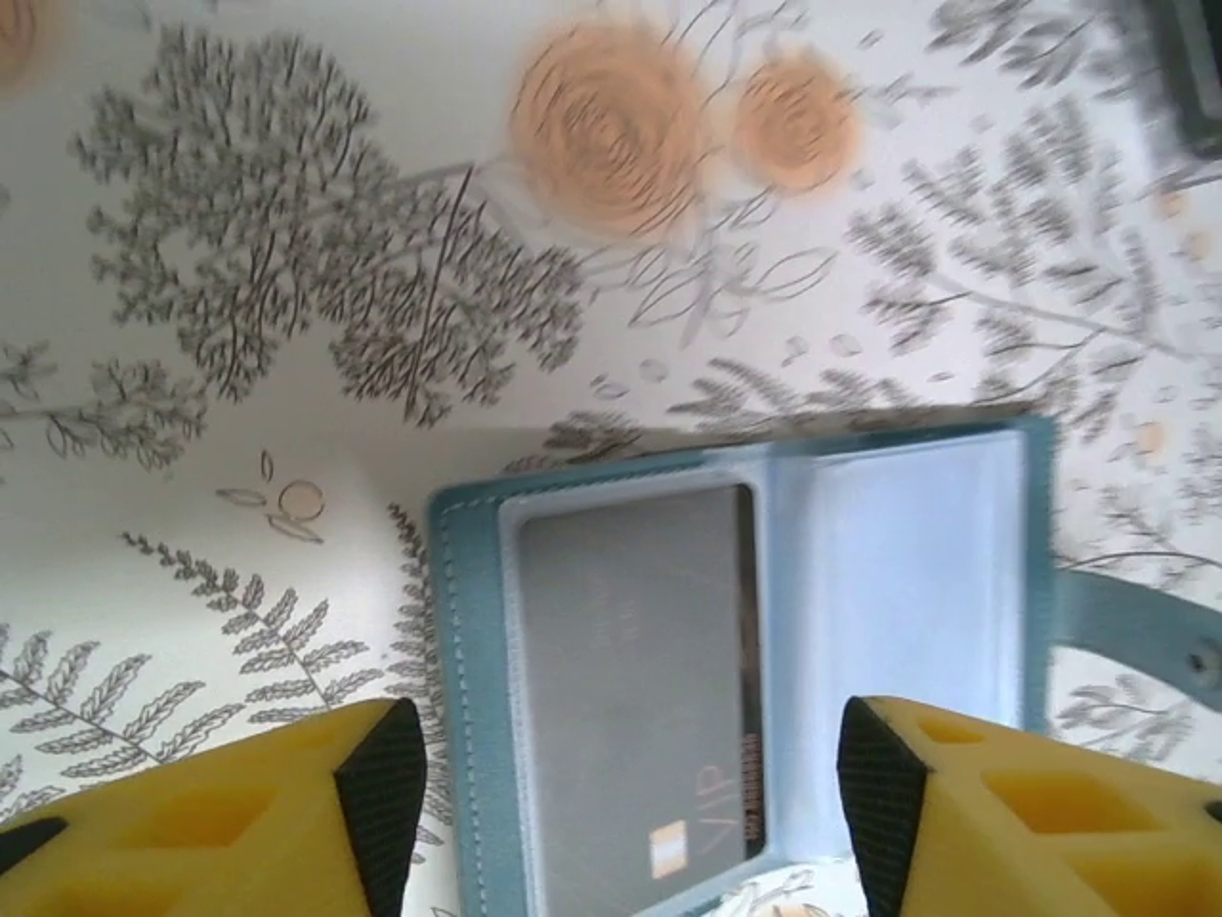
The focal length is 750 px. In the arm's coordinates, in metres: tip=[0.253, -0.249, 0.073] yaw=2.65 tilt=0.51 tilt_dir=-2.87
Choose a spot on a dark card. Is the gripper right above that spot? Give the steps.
Dark card: pixel (638, 591)
Where the gripper would land: (537, 627)
Offset right in the image: about 0.021 m
Offset up in the image: about 0.003 m
Image right, in the arm's axes = (cos(yaw), sin(yaw)) = (cos(2.65), sin(2.65)) = (-0.882, 0.472)
Image up, in the arm's axes = (-sin(yaw), cos(yaw)) = (-0.472, -0.882)
Move = offset right * image right + offset up * image up = 0.021 * (-0.882, 0.472) + 0.003 * (-0.472, -0.882) = (-0.020, 0.007) m
New position = tip + move = (0.253, -0.249) + (-0.020, 0.007) = (0.233, -0.242) m
Distance to move = sqrt((-0.020)^2 + 0.007^2) = 0.021 m
Lined up (within 0.02 m)? 0.021 >= 0.02, so no
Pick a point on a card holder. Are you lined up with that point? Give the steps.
Card holder: pixel (663, 621)
Where the gripper would land: (537, 627)
Offset right in the image: about 0.027 m
Offset up in the image: about -0.004 m
Image right, in the arm's axes = (cos(yaw), sin(yaw)) = (cos(2.65), sin(2.65)) = (-0.882, 0.472)
Image up, in the arm's axes = (-sin(yaw), cos(yaw)) = (-0.472, -0.882)
Move = offset right * image right + offset up * image up = 0.027 * (-0.882, 0.472) + (-0.004) * (-0.472, -0.882) = (-0.022, 0.016) m
New position = tip + move = (0.253, -0.249) + (-0.022, 0.016) = (0.231, -0.233) m
Distance to move = sqrt((-0.022)^2 + 0.016^2) = 0.027 m
Lined up (within 0.02 m)? 0.027 >= 0.02, so no
